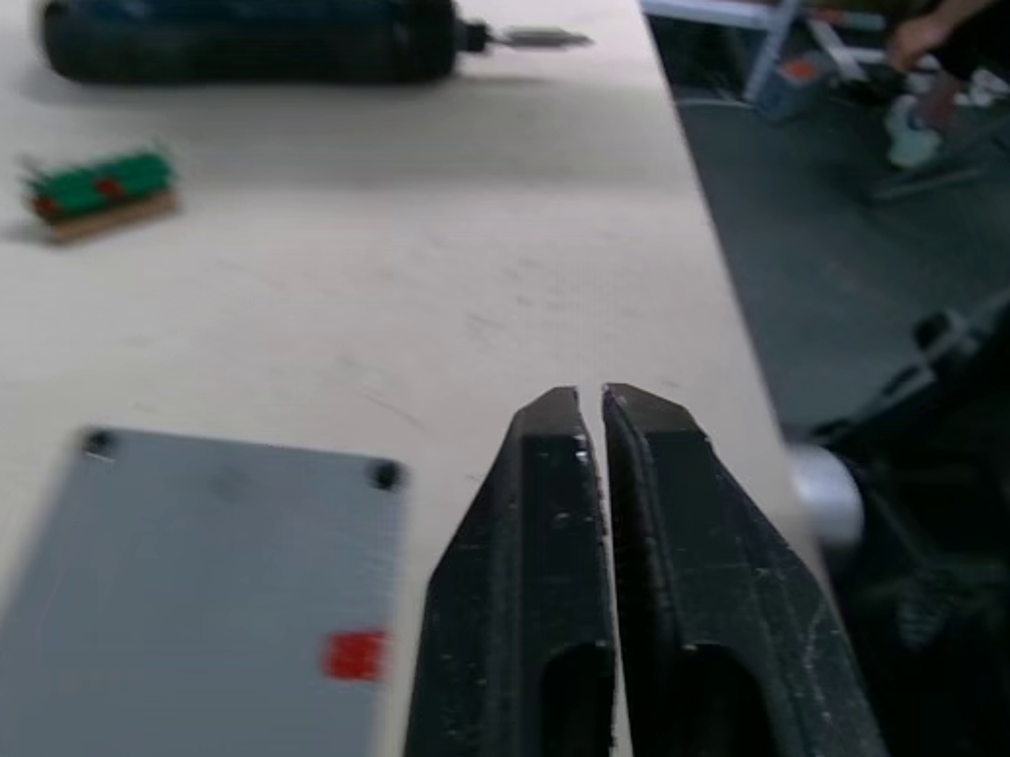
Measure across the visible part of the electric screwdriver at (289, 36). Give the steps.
True size ≈ 23.6 cm
Edge pixels: (41, 36), (580, 36)
Size in pixels = 580 - 41 = 539 px
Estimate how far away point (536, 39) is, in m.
0.368
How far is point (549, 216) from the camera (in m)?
0.308
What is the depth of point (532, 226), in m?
0.302
